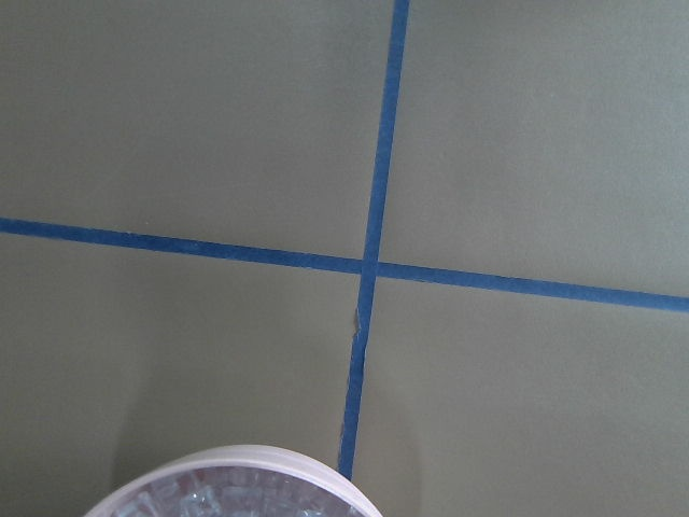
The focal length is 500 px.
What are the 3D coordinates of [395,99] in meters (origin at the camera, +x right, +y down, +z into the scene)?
(0.034, -0.106, 0.337)

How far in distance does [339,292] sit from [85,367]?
0.179 m

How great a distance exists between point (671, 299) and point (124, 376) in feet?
1.229

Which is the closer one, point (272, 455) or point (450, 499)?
point (272, 455)

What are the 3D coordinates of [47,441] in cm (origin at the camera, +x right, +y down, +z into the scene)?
(-20.1, 12.4, 33.5)

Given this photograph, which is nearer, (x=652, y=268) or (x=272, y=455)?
(x=272, y=455)

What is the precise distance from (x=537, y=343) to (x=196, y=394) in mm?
233

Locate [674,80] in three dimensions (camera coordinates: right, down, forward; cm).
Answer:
(22.4, -12.1, 33.8)

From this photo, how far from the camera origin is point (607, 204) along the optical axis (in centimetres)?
33.8

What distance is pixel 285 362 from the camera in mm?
336

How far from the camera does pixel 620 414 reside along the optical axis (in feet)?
1.109

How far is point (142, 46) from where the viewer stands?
336 mm

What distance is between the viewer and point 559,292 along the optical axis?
33.8cm

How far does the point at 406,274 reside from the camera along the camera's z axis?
1.105 feet

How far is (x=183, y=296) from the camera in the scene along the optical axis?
1.103 ft

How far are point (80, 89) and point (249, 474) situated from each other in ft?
0.896

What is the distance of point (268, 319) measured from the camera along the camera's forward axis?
336 mm

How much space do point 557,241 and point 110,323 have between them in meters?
0.307

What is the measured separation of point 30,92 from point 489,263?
33.2 cm

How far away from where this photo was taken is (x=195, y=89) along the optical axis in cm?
33.6
